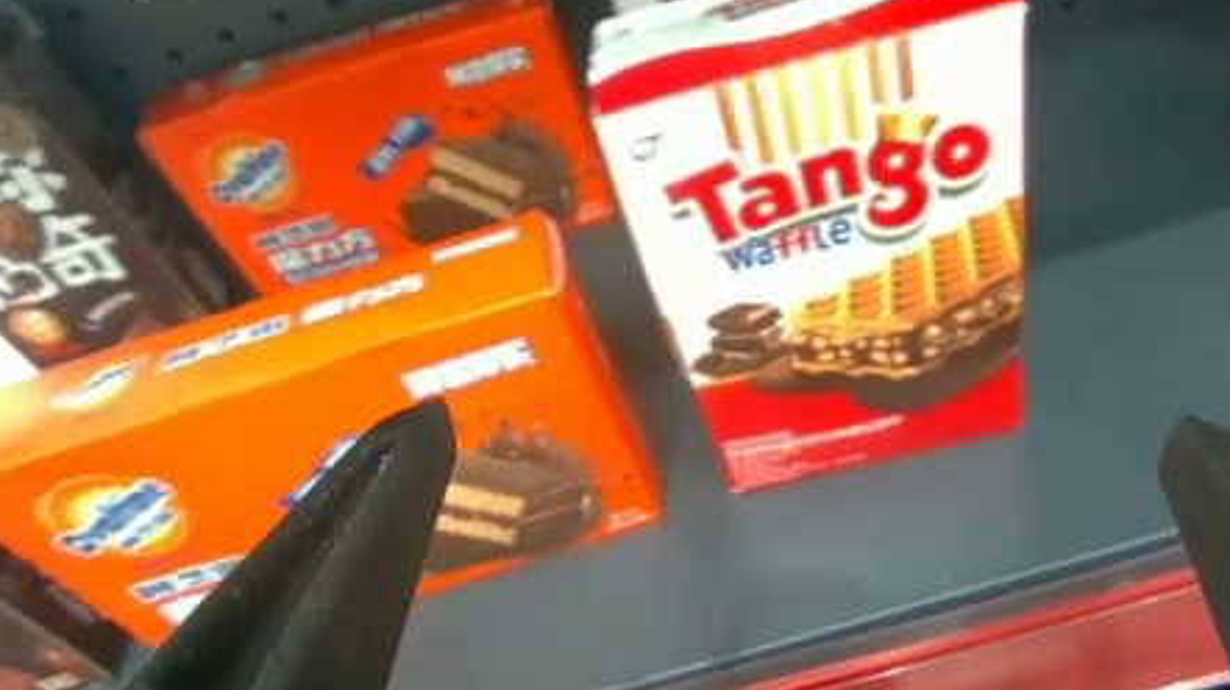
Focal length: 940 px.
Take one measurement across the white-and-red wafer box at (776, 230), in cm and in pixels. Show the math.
Real size ≈ 9.7 cm
Edges: (644, 260), (1021, 176)
Size in pixels = √((1021 − 644)² + (260 − 176)²) = 386 px
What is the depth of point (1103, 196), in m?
0.37
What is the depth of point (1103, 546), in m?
0.27
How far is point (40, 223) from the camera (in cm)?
37.8
